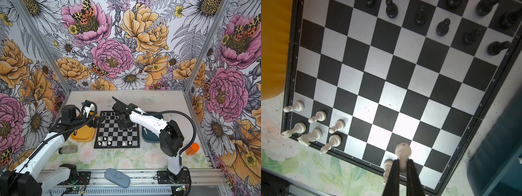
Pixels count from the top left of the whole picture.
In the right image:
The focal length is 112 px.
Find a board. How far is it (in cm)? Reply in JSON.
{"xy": [402, 77], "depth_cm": 16.8}
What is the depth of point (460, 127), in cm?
17.7
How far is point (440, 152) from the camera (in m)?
0.189
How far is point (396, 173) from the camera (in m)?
0.074
